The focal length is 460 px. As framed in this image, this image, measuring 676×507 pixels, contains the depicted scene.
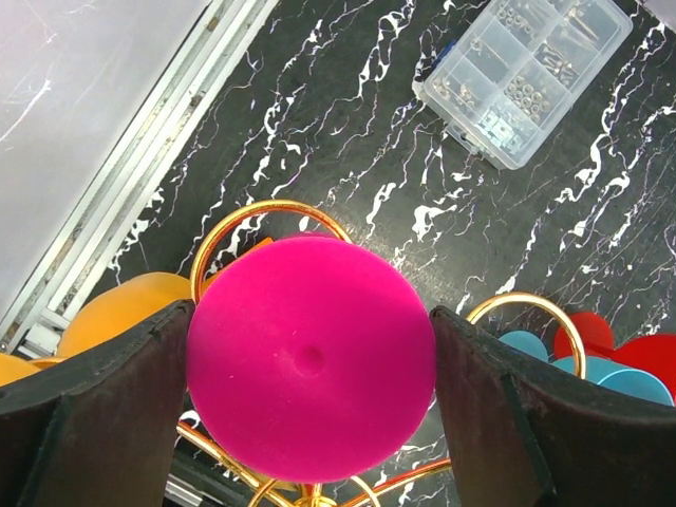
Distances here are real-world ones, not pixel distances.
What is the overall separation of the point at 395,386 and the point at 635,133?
1.818 ft

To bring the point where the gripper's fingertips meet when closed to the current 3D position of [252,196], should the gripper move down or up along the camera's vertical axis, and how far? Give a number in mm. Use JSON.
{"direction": "up", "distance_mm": 79}

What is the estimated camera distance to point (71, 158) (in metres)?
0.420

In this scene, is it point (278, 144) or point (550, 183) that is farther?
point (550, 183)

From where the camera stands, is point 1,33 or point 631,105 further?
point 631,105

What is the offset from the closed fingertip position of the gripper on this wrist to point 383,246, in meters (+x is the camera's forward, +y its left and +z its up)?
(0.355, -0.059, 0.027)

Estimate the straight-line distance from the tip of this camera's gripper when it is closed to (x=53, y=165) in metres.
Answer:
0.363

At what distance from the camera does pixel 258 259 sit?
137 mm

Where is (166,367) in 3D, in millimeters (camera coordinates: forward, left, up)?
(116, 45, -29)

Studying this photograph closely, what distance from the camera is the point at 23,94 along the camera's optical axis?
30.2cm

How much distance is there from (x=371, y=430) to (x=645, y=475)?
8.7 cm

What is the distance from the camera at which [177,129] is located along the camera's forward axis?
0.472 metres

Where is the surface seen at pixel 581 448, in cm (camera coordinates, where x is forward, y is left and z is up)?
(6.5, -3.4, -2.7)

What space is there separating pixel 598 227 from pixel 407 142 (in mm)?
249

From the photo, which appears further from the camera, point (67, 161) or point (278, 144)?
point (278, 144)

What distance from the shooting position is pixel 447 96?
0.467m

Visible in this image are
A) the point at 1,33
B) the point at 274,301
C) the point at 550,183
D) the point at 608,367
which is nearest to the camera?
the point at 274,301

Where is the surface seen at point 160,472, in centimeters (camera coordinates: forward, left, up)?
(11.2, 4.5, -5.5)

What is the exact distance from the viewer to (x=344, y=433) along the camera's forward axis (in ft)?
0.441

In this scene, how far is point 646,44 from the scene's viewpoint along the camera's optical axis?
541 mm

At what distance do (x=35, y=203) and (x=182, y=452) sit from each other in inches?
11.61

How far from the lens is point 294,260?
0.137m

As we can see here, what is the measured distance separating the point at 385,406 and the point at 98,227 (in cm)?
43.1

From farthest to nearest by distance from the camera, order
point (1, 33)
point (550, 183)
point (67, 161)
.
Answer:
point (550, 183) → point (67, 161) → point (1, 33)

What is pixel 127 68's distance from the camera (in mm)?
417

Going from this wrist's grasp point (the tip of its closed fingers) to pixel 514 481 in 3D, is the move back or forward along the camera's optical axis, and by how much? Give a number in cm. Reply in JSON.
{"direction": "back", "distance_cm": 6.3}

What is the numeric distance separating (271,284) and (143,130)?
0.417 m
